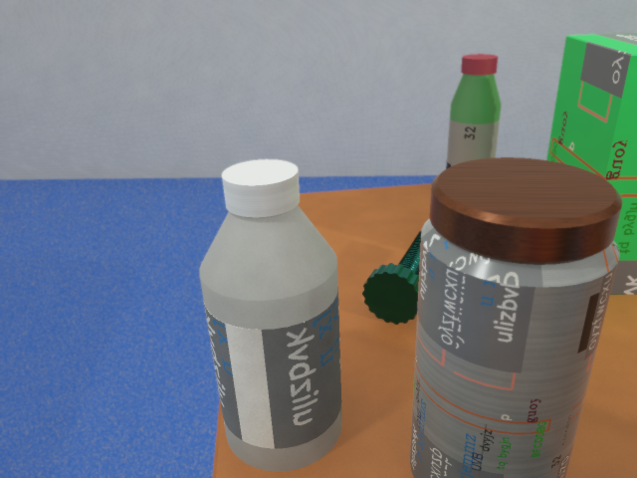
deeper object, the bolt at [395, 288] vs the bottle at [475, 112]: the bottle
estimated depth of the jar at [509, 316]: 164 mm
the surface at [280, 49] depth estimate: 2642 mm
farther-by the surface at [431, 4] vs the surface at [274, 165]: 2278 mm
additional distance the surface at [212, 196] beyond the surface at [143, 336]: 1037 mm
